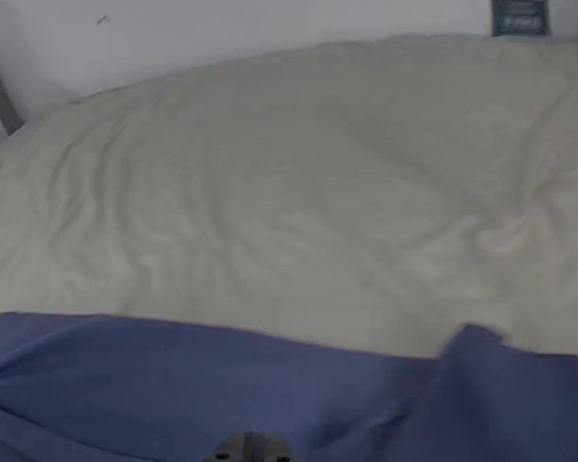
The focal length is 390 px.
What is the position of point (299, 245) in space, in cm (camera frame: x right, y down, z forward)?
(0.9, 1.3, 34.8)

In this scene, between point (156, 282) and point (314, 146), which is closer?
point (156, 282)

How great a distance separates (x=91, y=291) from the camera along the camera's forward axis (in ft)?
1.157

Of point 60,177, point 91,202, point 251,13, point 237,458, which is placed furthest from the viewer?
point 251,13

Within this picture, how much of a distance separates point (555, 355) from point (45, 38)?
5.427ft

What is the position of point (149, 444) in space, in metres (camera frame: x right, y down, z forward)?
(-0.088, 0.137, 0.211)

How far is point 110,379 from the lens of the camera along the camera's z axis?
249 millimetres

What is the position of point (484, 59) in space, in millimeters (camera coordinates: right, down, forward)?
(402, -354, 683)

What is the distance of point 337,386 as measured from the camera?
22.4 cm

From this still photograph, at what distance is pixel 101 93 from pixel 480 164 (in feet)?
4.018

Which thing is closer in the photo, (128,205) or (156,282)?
(156,282)

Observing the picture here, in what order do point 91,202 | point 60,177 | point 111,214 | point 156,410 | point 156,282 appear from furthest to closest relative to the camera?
point 60,177 → point 91,202 → point 111,214 → point 156,282 → point 156,410

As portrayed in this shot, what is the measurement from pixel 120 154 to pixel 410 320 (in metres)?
0.557

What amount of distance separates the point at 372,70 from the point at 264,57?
0.401 meters

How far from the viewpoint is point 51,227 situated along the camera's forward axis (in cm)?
47.7

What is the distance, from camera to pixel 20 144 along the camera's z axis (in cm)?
94.6

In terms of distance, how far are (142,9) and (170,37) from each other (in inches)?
5.45

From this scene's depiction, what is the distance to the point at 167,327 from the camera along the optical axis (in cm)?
28.7

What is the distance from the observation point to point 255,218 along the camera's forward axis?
39.0 centimetres

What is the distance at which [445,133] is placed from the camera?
448 millimetres

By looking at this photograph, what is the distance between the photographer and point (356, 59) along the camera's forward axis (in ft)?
2.620

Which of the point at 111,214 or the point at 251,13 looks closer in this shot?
the point at 111,214

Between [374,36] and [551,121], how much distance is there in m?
0.727
